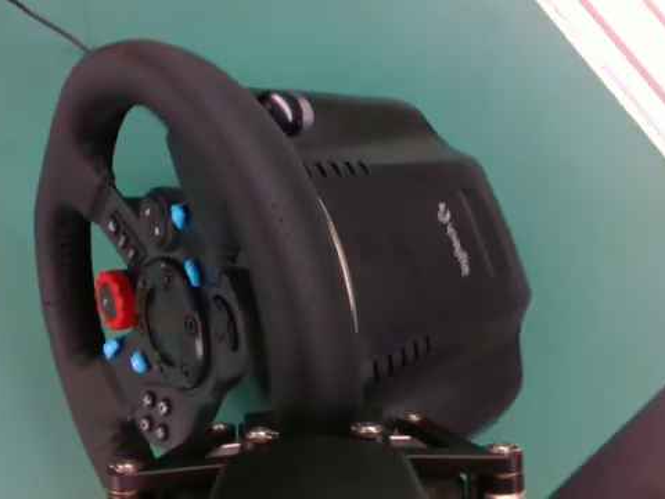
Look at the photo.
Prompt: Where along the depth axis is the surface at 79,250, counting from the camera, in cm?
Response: Around 35.5 centimetres.

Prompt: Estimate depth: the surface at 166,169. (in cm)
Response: Around 49.7 centimetres.

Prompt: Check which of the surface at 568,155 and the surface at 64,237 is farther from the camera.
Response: The surface at 568,155.

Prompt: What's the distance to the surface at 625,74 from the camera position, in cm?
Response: Around 49.9 centimetres.

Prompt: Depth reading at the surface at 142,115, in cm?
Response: Around 50.0 centimetres.

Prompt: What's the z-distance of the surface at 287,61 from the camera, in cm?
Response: Around 50.5 centimetres.

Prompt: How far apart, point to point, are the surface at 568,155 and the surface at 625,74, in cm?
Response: Around 8.1 centimetres.

